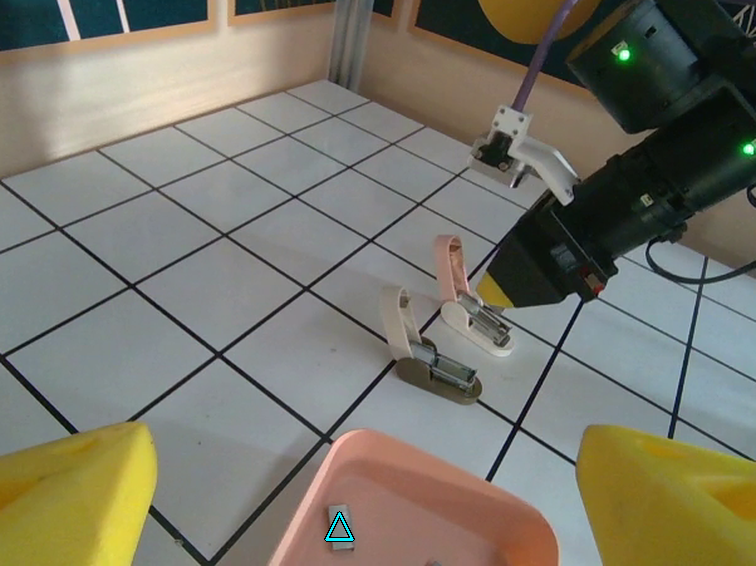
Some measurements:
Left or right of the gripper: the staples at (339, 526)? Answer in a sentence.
Compared with the jaws, the staples at (339, 526) is off to the left.

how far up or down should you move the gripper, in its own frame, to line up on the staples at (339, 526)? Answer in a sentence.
From the hand camera's perspective, the staples at (339, 526) is offset from the gripper centerline by 7.3 inches down.

